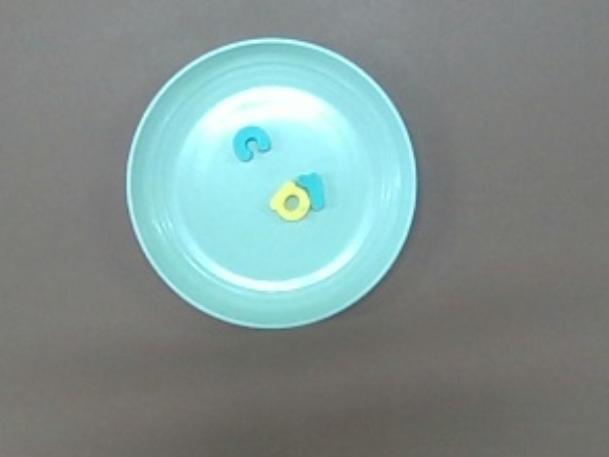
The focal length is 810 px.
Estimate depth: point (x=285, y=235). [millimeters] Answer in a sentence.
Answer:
The depth of point (x=285, y=235) is 565 mm.
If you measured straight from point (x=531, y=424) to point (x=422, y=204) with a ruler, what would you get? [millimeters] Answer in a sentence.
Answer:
Measured in 3D, the distance from point (x=531, y=424) to point (x=422, y=204) is 180 mm.
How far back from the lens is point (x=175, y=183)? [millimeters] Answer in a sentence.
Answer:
Seen from the camera, point (x=175, y=183) lies at a depth of 560 mm.
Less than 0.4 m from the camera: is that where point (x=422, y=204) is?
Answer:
no
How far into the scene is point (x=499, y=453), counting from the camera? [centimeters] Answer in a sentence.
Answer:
The camera is separated from point (x=499, y=453) by 59.3 cm.
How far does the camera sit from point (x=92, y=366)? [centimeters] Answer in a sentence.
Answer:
The z-distance from the camera to point (x=92, y=366) is 58.7 cm.
